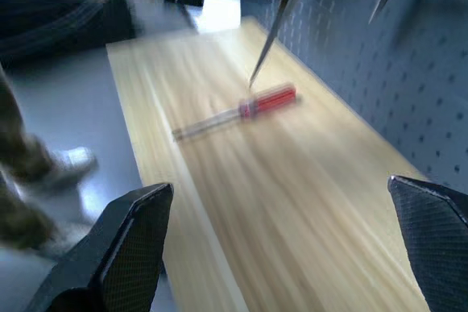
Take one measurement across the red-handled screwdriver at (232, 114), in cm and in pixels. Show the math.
Real span: about 18.3 cm
Endpoints: (174, 136), (295, 91)
Span in pixels = sqrt((295 - 174)^2 + (136 - 91)^2) = 129 px
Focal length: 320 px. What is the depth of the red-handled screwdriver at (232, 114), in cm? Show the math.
Distance from the camera = focal length * real span / span in pixels = 320 * 18.3 / 129 = 45.4 cm
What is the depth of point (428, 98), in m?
0.320
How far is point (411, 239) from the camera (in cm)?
9.1
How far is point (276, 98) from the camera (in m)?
0.445
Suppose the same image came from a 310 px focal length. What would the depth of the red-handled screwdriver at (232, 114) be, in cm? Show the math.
Distance from the camera = focal length * real span / span in pixels = 310 * 18.3 / 129 = 44.0 cm
